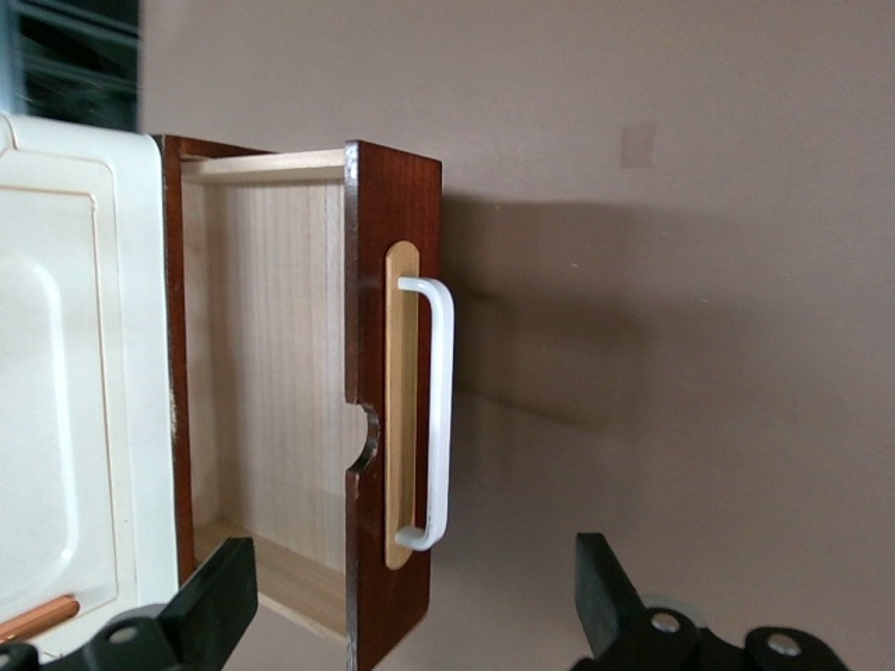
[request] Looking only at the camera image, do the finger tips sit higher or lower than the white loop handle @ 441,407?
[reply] Lower.
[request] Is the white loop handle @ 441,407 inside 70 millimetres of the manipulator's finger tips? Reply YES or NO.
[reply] NO.
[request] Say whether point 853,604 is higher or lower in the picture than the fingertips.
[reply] Lower.
